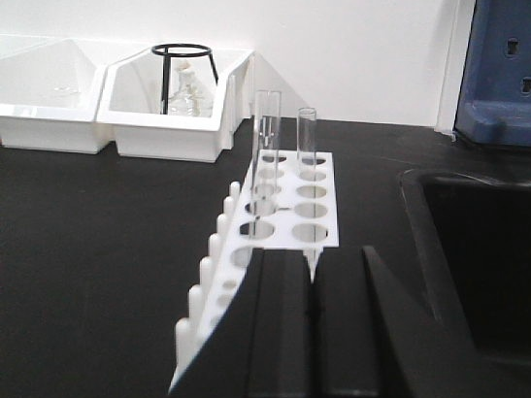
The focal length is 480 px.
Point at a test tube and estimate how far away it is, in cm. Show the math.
Location: (307, 116)
Endpoints: (306, 108), (306, 172)
Span in pixels = 172 - 108 = 64 px
Actual span ≈ 5.1 cm
Distance from the camera = focal length · actual span / span in pixels = 480 · 5.1 / 64 = 38.2 cm
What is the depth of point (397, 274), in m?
0.427
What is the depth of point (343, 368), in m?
0.078
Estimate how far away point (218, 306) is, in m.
0.237
